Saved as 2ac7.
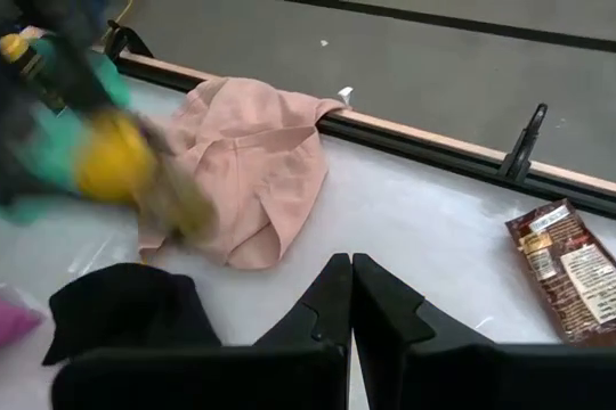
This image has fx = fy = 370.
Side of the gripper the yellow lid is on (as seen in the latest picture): left
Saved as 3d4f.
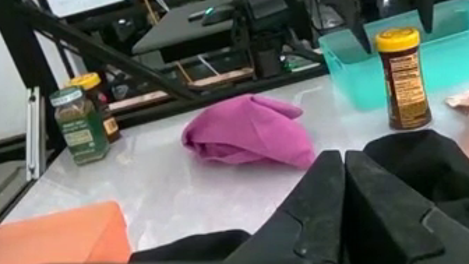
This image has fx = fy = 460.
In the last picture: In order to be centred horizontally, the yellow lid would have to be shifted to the left.
